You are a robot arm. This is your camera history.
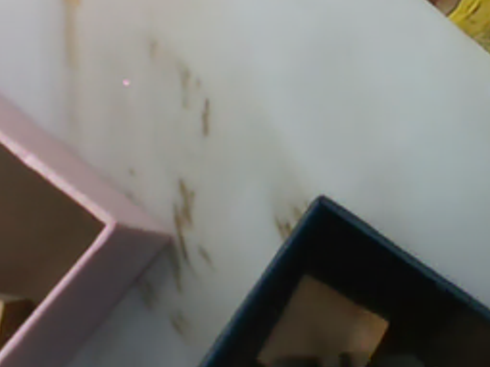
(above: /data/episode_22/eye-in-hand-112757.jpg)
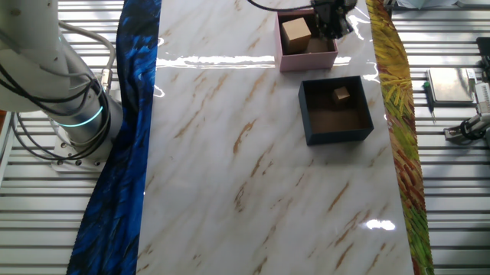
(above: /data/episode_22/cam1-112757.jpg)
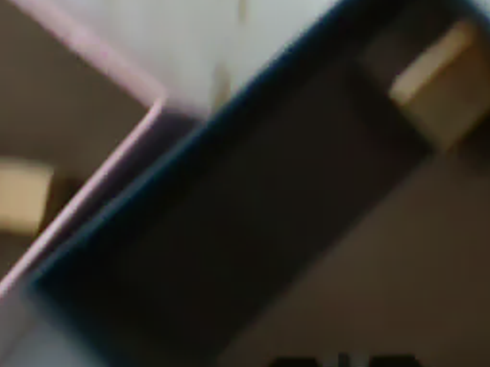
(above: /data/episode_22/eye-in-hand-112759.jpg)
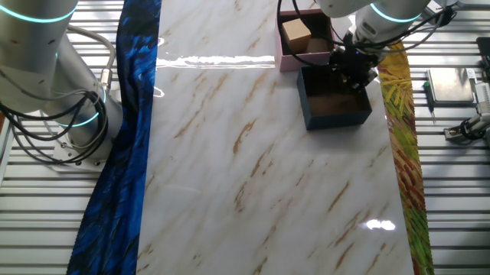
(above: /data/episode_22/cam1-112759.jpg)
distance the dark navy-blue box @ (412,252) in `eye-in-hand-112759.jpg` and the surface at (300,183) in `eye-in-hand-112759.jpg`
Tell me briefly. Just about 45 millimetres.
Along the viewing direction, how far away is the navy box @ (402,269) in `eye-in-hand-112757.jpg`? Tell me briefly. Around 291 millimetres.
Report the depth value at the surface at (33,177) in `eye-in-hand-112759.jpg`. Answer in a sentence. It's roughly 290 millimetres from the lens.
